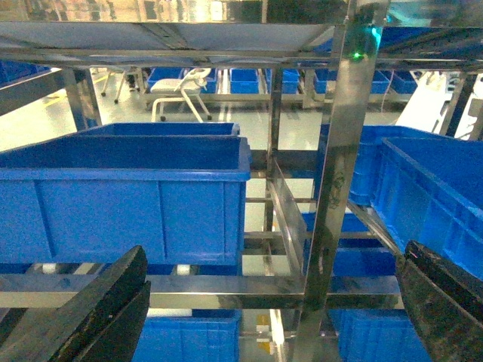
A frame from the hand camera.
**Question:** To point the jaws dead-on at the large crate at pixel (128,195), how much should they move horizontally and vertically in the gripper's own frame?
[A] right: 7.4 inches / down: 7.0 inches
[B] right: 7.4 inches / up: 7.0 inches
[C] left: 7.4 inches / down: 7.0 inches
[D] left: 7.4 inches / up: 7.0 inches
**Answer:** C

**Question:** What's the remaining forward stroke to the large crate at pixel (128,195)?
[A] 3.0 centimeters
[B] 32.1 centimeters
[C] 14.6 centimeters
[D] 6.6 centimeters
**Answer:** B

